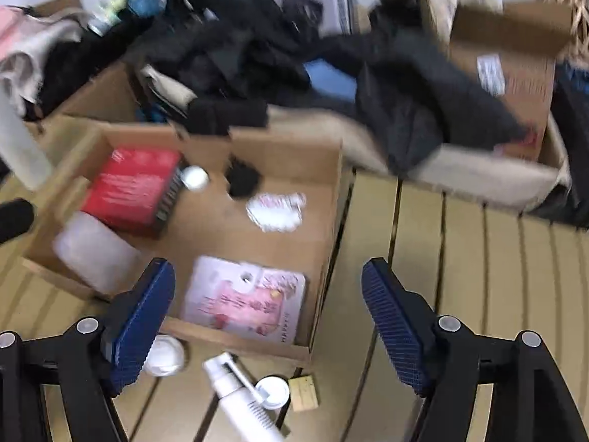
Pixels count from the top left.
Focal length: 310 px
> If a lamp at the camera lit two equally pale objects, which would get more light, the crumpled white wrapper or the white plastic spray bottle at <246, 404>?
the white plastic spray bottle
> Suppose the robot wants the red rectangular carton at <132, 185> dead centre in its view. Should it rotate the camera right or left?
left
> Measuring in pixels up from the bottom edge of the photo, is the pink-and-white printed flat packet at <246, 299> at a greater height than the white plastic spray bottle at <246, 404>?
yes
